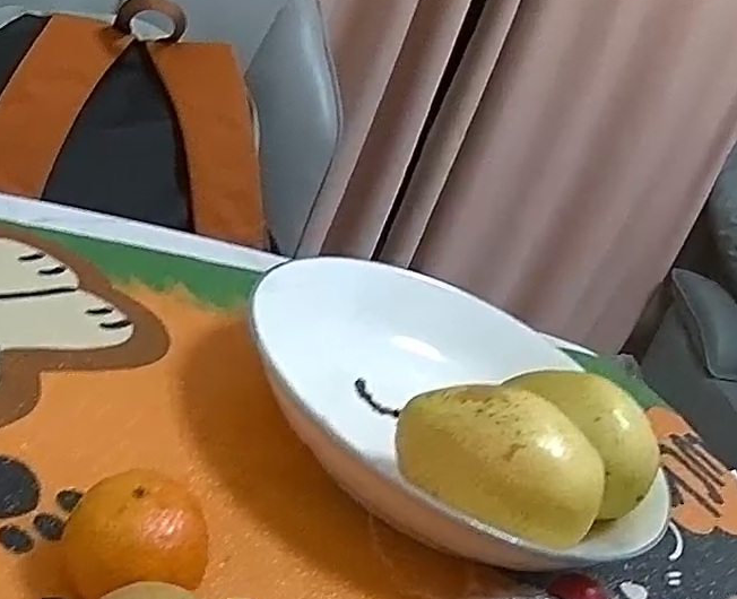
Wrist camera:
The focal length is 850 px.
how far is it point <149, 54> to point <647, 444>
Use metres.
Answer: Somewhere around 0.563 m.
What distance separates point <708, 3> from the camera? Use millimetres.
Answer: Depth: 1728 mm.
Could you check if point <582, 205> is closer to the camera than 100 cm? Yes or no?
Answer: No.
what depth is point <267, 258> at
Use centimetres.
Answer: It's 49.4 cm away.
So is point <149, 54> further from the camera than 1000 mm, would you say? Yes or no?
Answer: No.
